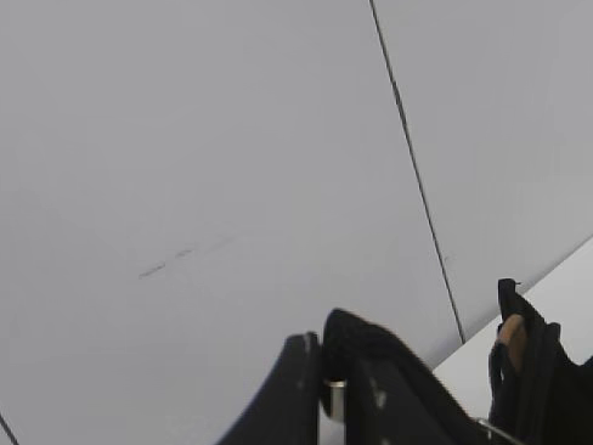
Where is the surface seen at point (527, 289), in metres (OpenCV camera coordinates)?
(0.273, 0.079, 0.696)

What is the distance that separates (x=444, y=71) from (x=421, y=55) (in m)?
0.034

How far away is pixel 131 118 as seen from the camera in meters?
0.423

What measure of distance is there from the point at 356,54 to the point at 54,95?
24.7 centimetres

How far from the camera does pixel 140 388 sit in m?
0.460

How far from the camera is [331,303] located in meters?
0.546

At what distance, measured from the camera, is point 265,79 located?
472mm

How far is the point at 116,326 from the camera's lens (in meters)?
0.442

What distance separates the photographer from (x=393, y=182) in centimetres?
56.0

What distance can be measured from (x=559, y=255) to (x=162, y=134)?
515 millimetres

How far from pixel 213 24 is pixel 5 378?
0.283 metres

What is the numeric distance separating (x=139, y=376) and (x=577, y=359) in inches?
15.45

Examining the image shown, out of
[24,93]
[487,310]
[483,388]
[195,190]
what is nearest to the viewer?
[24,93]

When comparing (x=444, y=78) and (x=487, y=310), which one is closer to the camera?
(x=444, y=78)

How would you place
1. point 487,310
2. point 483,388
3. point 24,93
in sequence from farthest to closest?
point 487,310 → point 483,388 → point 24,93

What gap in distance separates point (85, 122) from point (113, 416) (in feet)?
0.706

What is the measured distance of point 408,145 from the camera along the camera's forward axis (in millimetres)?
565

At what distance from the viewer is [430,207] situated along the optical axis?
0.591m

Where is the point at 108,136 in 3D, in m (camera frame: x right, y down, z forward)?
(-0.128, -0.059, 0.417)

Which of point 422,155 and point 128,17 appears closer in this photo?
point 128,17

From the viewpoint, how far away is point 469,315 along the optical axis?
2.134 feet

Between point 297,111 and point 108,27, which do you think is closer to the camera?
point 108,27

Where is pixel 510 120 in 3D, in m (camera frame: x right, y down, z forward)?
(0.229, -0.108, 0.631)
